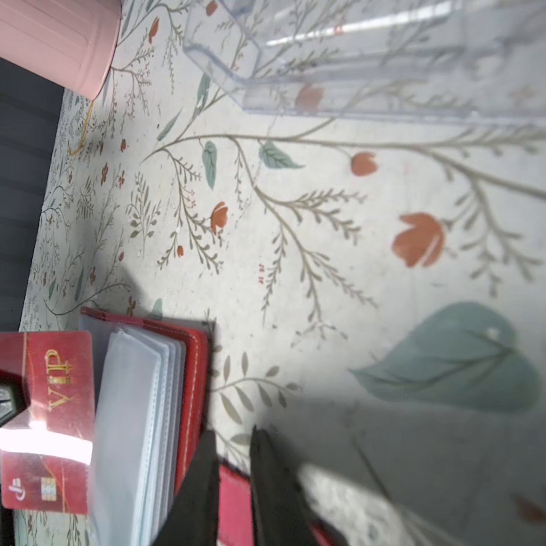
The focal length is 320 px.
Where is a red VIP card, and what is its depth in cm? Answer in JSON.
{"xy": [48, 436], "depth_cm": 15.1}
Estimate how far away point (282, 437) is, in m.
0.092
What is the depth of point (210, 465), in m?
0.078
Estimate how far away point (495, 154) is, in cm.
6.2
